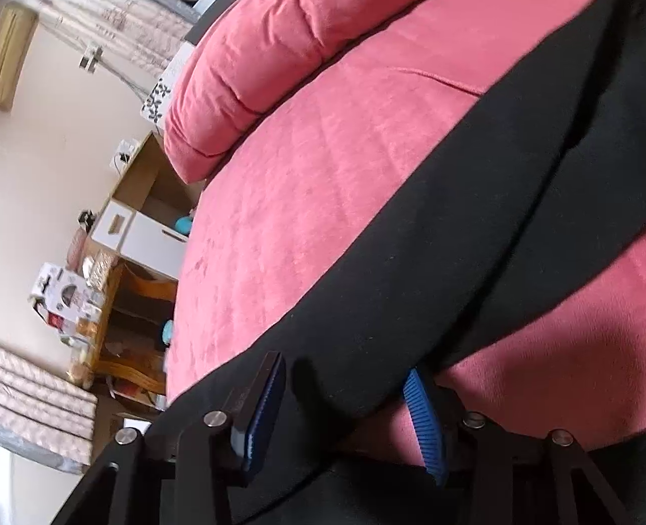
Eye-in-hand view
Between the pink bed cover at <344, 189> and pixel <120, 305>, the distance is 1.613 m.
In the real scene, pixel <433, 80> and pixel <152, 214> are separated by 2.084 m, point to point.
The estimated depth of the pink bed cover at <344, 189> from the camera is 0.243 m.
